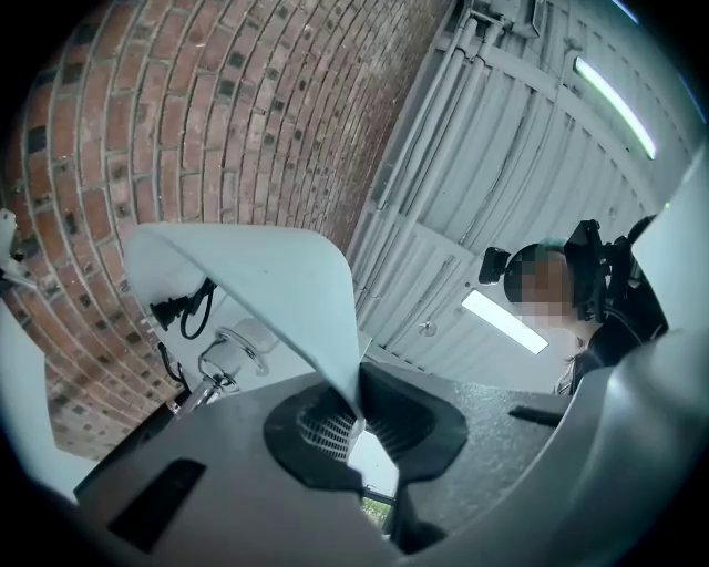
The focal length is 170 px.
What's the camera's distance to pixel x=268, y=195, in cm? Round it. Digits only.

54

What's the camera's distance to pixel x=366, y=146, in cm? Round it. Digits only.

90

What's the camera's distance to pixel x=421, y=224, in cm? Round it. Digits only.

149

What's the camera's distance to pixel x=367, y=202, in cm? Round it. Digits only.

143

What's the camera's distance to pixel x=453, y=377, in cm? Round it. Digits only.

228

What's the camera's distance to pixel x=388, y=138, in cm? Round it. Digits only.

108

